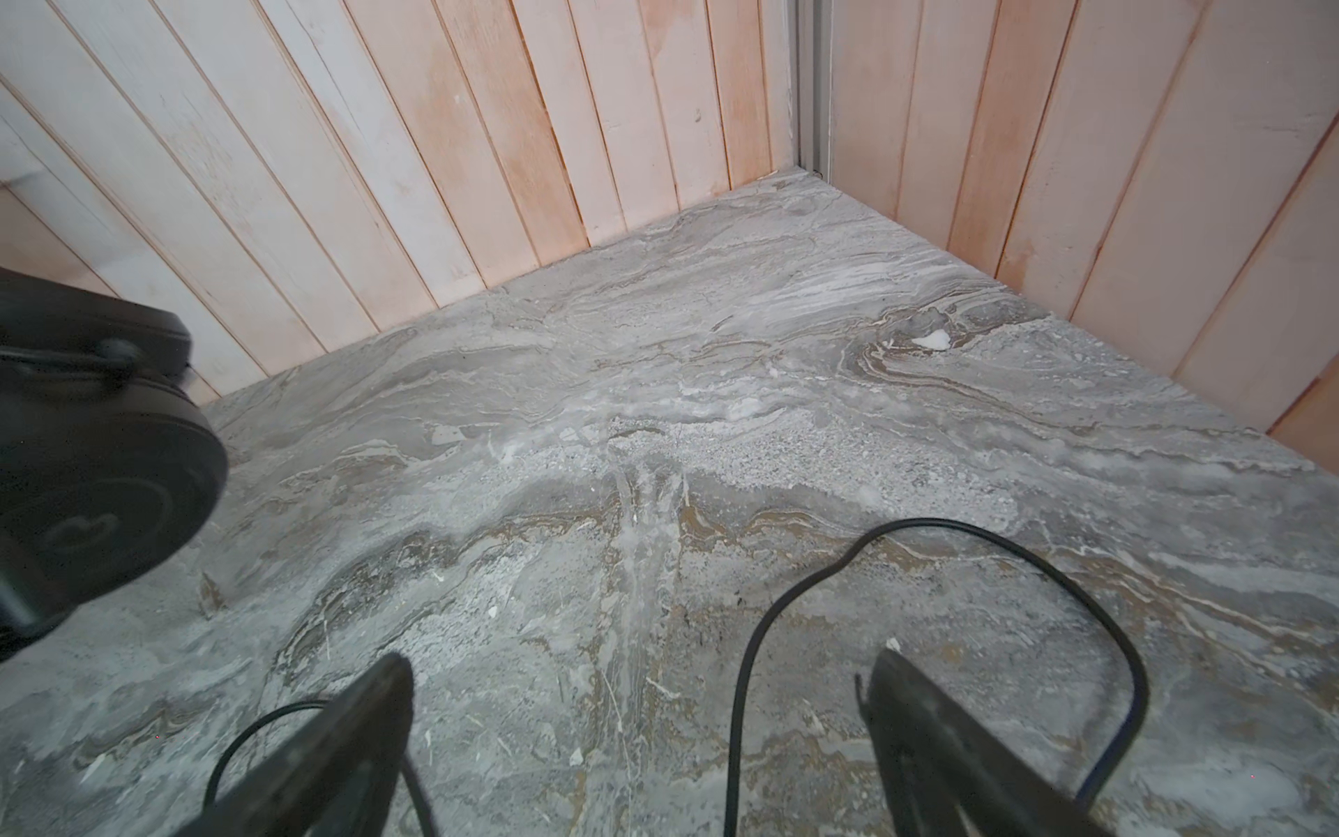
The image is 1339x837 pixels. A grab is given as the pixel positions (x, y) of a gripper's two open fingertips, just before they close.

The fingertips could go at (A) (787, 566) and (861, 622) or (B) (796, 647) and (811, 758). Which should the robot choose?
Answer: A

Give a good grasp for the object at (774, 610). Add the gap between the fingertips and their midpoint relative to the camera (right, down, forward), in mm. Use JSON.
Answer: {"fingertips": [[799, 570], [849, 617]], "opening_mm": 28, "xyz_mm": [85, 78, 212]}

